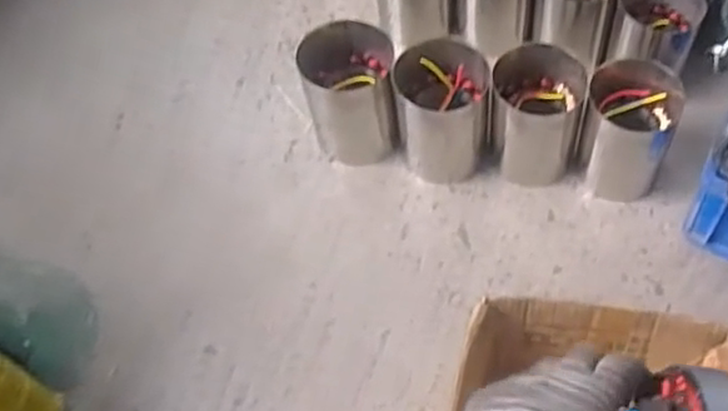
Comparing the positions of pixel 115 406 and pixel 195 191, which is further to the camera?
pixel 195 191

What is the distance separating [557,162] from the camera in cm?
98.2

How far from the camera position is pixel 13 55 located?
1.192 metres

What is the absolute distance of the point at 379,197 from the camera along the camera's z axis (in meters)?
1.025

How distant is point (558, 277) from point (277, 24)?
22.97 inches

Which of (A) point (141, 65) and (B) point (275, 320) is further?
(A) point (141, 65)

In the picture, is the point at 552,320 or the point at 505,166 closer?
the point at 552,320

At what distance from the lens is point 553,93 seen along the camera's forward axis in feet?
3.176

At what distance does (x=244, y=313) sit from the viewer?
96.3cm

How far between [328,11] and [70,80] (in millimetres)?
369

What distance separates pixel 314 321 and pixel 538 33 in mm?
513

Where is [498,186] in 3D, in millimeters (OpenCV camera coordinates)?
(185, -26, 1016)

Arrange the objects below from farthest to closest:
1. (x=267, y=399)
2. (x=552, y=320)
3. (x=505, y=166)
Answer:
(x=505, y=166) → (x=267, y=399) → (x=552, y=320)

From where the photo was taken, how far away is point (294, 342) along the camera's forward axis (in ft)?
3.071

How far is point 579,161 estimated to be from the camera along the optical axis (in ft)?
3.246

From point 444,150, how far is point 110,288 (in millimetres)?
430

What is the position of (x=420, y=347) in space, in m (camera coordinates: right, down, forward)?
(0.072, 0.167, 0.911)

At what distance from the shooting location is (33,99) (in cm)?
113.9

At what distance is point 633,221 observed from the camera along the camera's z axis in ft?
3.149

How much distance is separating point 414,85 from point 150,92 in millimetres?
382

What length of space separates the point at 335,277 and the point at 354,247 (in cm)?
4.6

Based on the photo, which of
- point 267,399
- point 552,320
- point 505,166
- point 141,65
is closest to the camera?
point 552,320

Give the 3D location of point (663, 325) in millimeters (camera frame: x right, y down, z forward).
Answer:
(312, 126, 751)
